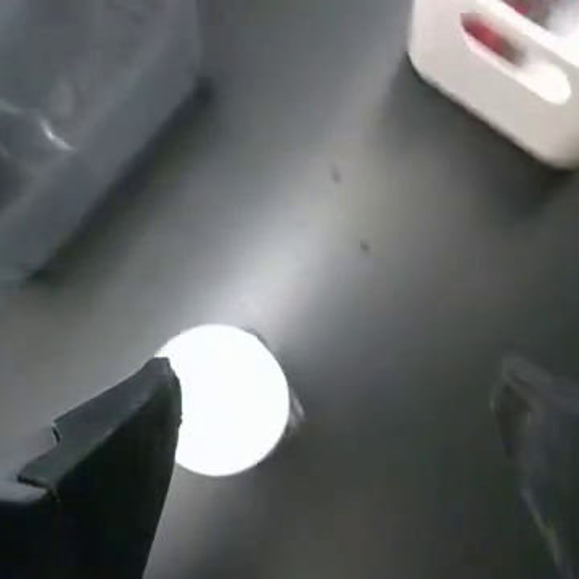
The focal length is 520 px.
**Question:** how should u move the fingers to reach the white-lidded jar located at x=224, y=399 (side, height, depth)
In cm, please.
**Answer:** In gripper coordinates, the offset from the fingertips to the white-lidded jar located at x=224, y=399 is 2.9 cm left, 2.8 cm down and 4.1 cm forward.

